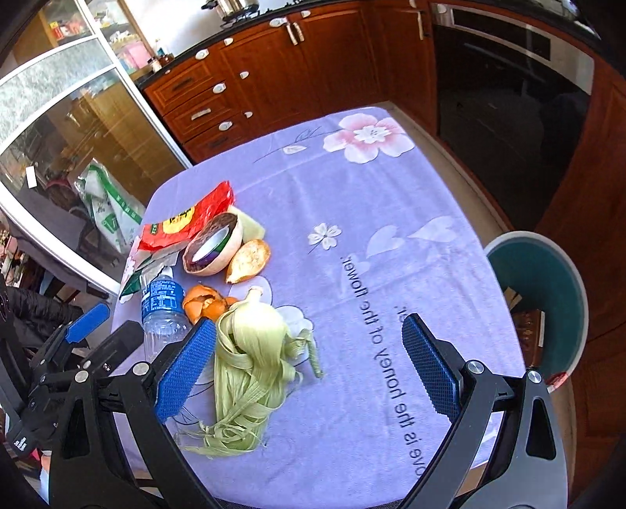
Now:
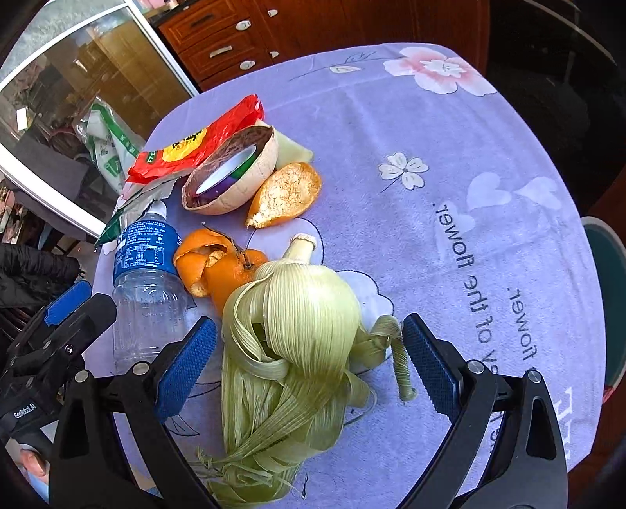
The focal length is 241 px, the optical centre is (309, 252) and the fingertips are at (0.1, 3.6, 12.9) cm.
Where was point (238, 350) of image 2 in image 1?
[222, 349]
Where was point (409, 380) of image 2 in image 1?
[317, 364]
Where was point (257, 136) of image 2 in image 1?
[229, 219]
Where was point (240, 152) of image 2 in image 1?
[219, 230]
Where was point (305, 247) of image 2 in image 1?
[255, 293]
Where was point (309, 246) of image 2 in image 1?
[258, 293]
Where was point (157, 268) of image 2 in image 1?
[172, 310]
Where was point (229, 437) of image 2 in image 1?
[219, 411]
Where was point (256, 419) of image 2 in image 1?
[235, 398]
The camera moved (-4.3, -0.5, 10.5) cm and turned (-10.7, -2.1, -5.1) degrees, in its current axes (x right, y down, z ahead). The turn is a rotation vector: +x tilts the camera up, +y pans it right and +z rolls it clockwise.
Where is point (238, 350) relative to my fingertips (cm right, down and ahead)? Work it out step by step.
In image 1: (222, 349)
Lens distortion: too large to triangulate
Depth: about 11.0 cm
Right of the camera: about -3.6 cm
Down from the camera: about 4.9 cm
Offset = (right, down, depth) - fingertips = (-3.6, 4.9, 11.0) - (0.1, 3.6, 12.9) = (-3.7, 1.3, -1.9) cm
Between the fingers? maybe
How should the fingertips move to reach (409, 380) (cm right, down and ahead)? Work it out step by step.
In image 1: (317, 364)
Lens distortion: too large to triangulate
Depth: about 11.0 cm
Right of the camera: about 5.5 cm
Down from the camera: about 7.0 cm
Offset = (right, down, depth) - fingertips = (5.5, 7.0, 11.0) - (0.1, 3.6, 12.9) = (5.4, 3.4, -1.9) cm
Between the fingers? no
